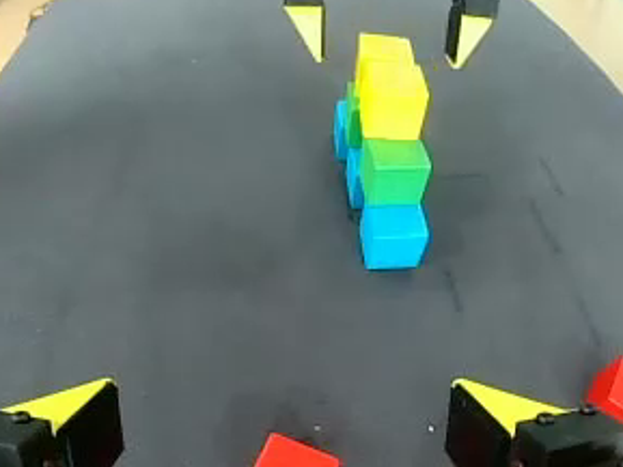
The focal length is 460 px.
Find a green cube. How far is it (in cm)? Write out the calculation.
Position in the image: (395, 162)
Opposite edges: (395, 140), (395, 205)
Apparent size = 205 - 140 = 65 px
True size: about 3.4 cm
Depth = focal length * true size / apparent size = 460 * 3.4 / 65 = 24.1 cm
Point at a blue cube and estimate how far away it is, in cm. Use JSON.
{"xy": [395, 233], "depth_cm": 23.5}
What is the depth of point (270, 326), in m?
0.232
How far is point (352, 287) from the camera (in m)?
0.248
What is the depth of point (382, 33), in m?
0.436
